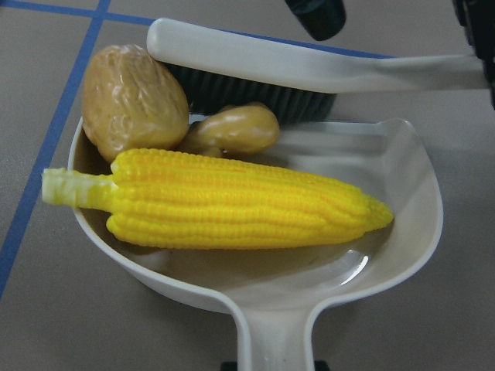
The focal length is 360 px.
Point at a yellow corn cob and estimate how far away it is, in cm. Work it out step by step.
Position in the image: (232, 201)
Edge pixels: (213, 249), (221, 159)
Span in the image = sqrt((221 - 213)**2 + (249 - 159)**2) = 90 px
Physical span ~ 4.9 cm
Depth = focal length * physical span / span in the image = 360 * 4.9 / 90 = 19.6 cm
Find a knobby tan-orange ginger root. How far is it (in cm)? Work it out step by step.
Position in the image: (232, 130)
Edge pixels: (225, 108), (230, 153)
Span in the image = sqrt((230 - 225)**2 + (153 - 108)**2) = 45 px
Physical span ~ 3.0 cm
Depth = focal length * physical span / span in the image = 360 * 3.0 / 45 = 24.0 cm
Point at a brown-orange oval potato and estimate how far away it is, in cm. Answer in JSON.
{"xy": [131, 101], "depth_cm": 18.5}
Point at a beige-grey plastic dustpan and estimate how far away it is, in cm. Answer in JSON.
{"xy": [371, 232], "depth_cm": 24.9}
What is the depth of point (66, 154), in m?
0.260
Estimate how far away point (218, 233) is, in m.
0.187
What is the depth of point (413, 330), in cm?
23.6
